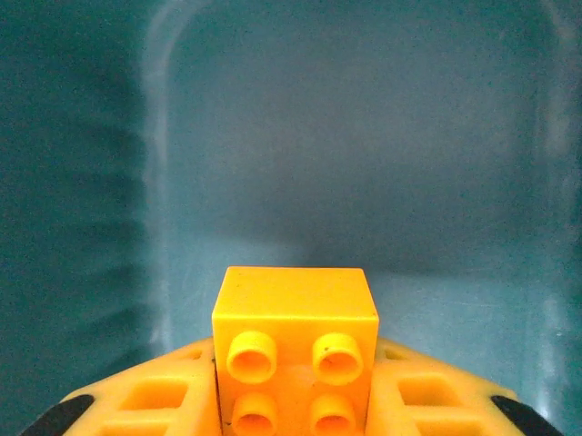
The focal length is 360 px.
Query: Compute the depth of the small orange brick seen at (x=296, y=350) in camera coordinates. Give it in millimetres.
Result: 69 millimetres.
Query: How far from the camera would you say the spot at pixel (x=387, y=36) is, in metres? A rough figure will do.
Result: 0.11 metres.
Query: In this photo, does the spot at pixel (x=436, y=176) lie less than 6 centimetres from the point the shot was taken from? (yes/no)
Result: No.
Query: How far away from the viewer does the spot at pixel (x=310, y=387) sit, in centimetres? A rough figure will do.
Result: 7 centimetres.
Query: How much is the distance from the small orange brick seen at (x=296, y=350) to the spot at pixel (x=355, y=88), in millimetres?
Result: 85 millimetres.
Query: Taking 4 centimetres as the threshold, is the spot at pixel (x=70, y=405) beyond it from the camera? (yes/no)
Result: Yes.
